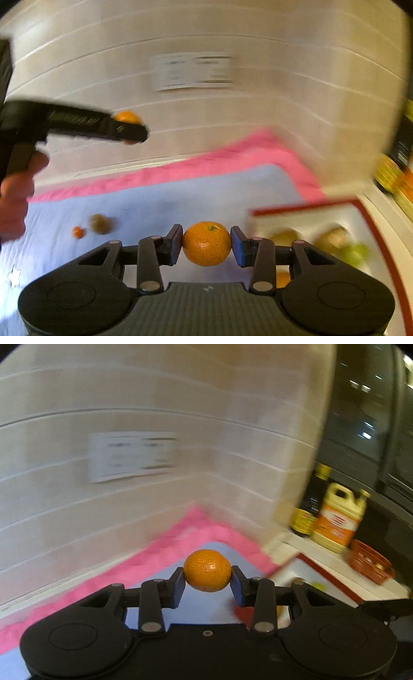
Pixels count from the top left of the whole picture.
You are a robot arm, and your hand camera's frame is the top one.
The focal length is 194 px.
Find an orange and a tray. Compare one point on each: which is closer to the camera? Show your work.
Orange: pixel (206, 244), depth ≈ 11.8 cm
Tray: pixel (305, 208), depth ≈ 29.8 cm
Comparison: 11.8 < 29.8
Answer: orange
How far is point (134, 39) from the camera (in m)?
0.31
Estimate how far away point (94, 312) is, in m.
0.04
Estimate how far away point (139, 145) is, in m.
0.47
